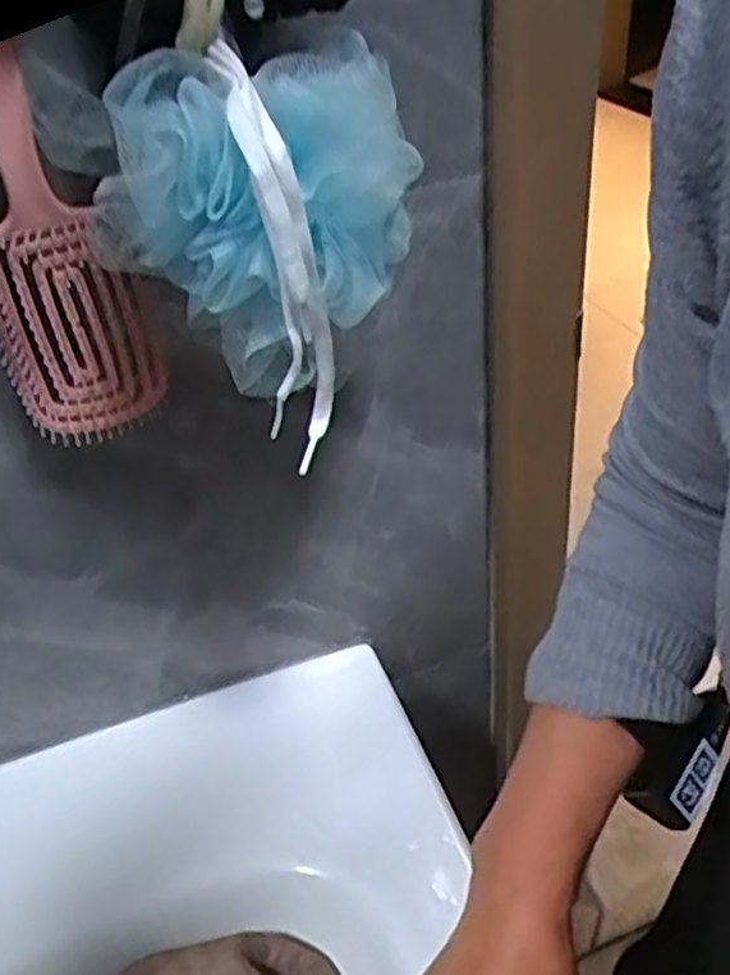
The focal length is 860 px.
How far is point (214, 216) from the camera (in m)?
0.321
